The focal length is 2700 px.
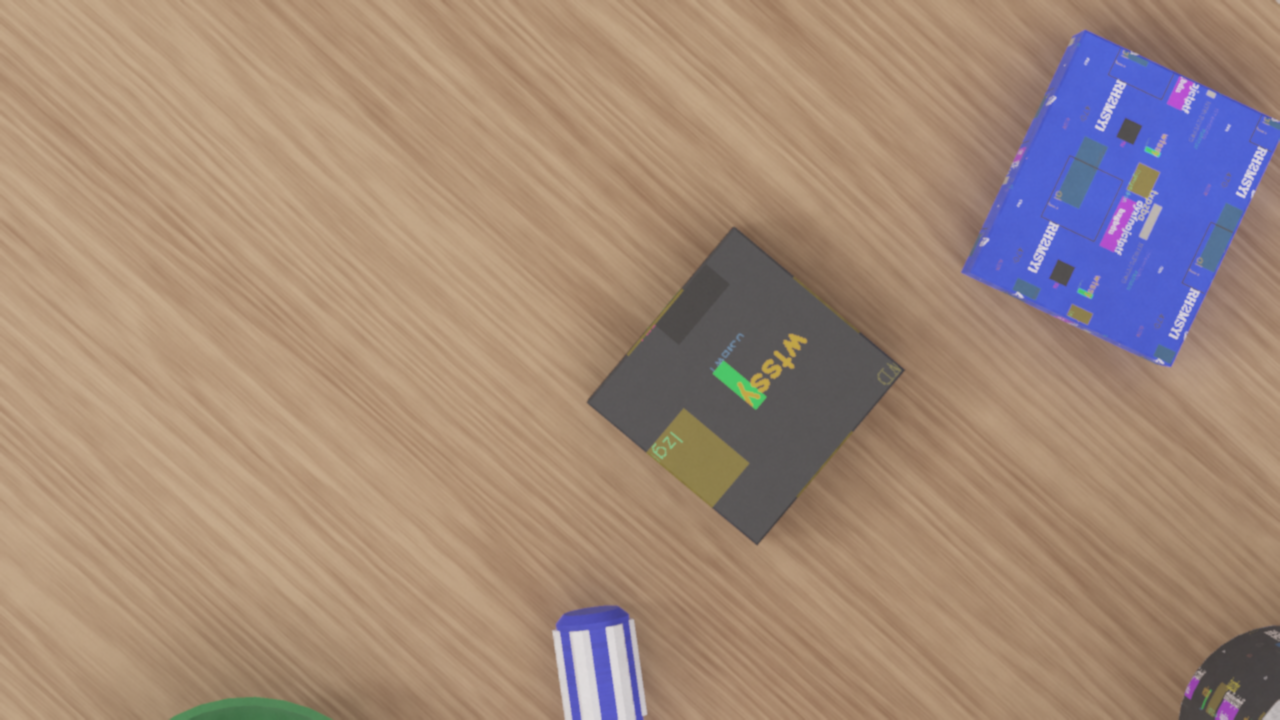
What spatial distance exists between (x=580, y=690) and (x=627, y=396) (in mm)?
102

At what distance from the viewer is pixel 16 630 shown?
95.3 cm

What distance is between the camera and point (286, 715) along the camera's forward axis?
0.93 m

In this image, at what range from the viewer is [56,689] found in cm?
95.4

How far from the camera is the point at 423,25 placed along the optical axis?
946 mm

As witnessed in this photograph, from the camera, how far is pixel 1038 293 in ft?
3.02

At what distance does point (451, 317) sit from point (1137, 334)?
238 mm

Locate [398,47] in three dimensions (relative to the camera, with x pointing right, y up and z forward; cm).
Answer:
(-8.5, 10.9, 94.6)

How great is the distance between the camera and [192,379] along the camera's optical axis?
37.42 inches

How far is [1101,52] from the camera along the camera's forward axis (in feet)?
3.01

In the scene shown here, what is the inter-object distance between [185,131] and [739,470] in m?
0.23

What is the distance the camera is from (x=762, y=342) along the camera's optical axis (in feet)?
3.03

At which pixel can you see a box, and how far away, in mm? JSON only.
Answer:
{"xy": [1123, 198], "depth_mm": 920}

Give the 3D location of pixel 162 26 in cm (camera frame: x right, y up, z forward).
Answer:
(-16.7, 11.7, 94.6)

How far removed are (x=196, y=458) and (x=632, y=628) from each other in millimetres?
165
